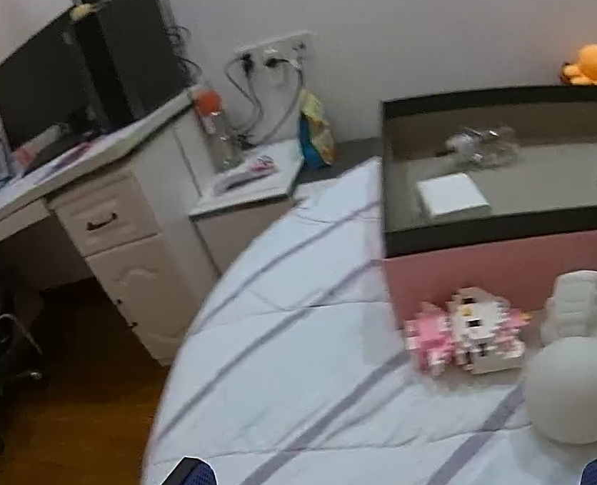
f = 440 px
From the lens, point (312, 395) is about 20.1 cm away.
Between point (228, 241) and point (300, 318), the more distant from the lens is point (228, 241).
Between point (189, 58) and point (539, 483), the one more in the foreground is point (539, 483).
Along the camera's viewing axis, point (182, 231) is 117.7 cm out.
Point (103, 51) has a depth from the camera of 102.9 cm.
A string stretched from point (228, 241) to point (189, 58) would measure 64.5 cm.
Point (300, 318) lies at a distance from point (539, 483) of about 15.9 cm.
